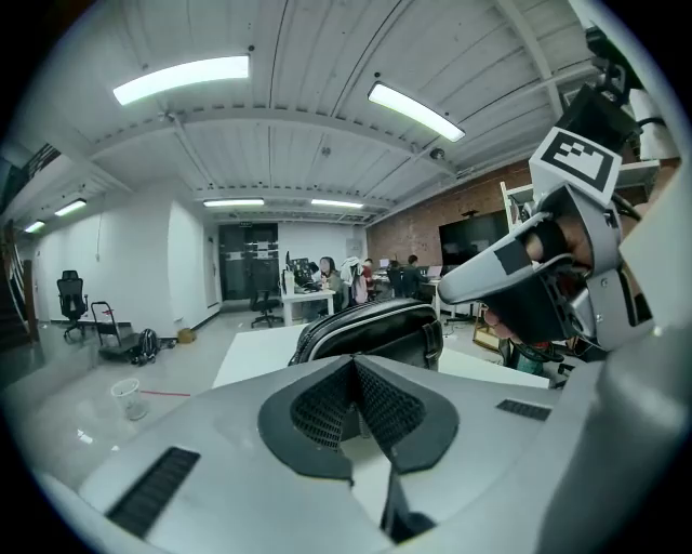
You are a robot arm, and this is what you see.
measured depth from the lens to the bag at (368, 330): 0.18 m
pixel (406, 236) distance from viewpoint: 3.85 m
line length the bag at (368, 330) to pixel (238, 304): 4.96 m
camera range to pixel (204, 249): 3.01 m
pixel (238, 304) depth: 4.00 m
